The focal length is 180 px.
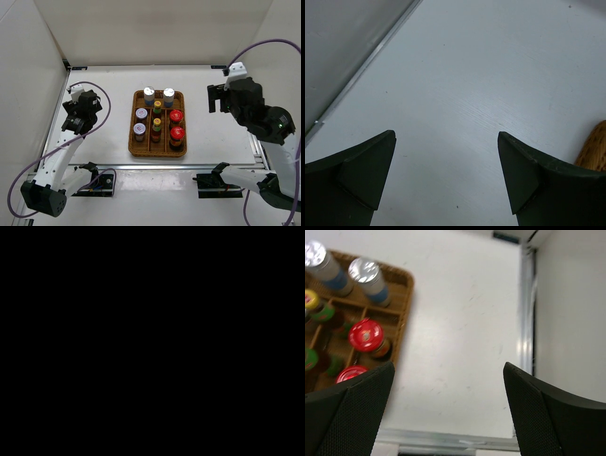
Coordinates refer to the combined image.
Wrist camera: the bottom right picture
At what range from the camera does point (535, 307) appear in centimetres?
65.2

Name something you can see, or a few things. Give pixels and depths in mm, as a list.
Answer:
- silver cap (364, 270): 374 mm
- red cap (365, 334): 360 mm

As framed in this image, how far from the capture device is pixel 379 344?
1.203ft

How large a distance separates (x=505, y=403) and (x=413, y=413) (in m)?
0.263

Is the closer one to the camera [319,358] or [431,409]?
[319,358]

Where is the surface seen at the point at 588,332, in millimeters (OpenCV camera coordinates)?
(331, -33, 452)

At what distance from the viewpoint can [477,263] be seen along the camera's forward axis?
24.06 inches

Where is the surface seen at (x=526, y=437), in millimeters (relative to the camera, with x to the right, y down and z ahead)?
(38, 49, 99)

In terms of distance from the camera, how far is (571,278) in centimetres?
53.8

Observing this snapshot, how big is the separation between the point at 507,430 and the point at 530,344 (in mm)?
281

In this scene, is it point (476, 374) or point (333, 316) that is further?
point (476, 374)

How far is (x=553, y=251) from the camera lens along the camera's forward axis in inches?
25.24

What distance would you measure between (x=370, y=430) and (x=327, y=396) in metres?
0.043

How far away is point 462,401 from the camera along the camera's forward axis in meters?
0.518

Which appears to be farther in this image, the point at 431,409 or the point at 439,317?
the point at 439,317

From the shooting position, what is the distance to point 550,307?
61.6 cm

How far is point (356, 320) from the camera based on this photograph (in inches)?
19.52

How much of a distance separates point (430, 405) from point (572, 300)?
1.629 ft
